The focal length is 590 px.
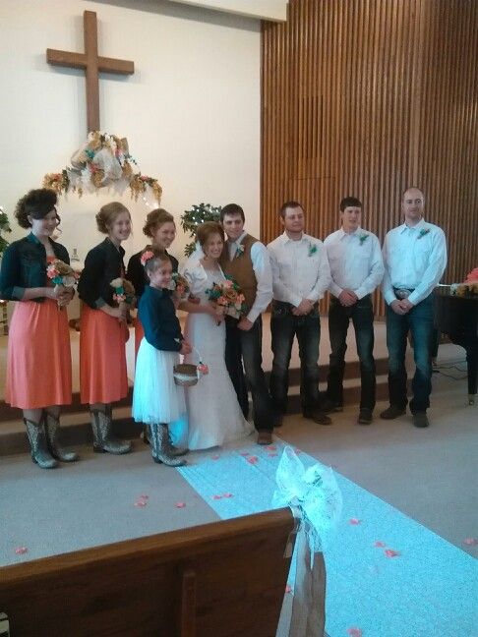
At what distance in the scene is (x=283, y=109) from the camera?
8.05m

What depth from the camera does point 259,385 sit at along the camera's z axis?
404cm

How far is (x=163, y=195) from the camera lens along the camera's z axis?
7.52 m

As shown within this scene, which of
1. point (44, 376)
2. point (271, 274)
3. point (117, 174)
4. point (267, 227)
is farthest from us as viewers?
point (267, 227)

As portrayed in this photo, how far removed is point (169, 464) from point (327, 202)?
512 cm

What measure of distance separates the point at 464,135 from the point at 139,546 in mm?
7295

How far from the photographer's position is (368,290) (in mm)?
4340

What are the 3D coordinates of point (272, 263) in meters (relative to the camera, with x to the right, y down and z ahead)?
(0.24, -0.39, 4.20)

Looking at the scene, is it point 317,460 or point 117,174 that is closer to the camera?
point 317,460

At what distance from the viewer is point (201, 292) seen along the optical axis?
12.5ft

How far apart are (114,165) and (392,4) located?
12.3ft

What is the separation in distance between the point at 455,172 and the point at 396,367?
12.5ft

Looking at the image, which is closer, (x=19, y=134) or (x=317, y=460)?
(x=317, y=460)

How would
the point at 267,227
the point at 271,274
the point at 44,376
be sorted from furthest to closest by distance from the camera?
the point at 267,227
the point at 271,274
the point at 44,376

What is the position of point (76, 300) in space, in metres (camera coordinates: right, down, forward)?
(-1.94, -0.22, 7.06)

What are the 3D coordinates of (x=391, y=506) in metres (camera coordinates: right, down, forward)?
(0.80, 0.98, 3.10)

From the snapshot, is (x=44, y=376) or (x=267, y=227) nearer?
(x=44, y=376)

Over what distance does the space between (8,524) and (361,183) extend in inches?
236

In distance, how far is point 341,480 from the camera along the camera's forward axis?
3.44m

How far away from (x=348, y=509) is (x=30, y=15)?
6.35 meters

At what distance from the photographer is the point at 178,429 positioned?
3885 millimetres

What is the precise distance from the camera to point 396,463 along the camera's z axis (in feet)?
12.1

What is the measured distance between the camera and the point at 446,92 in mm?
7047
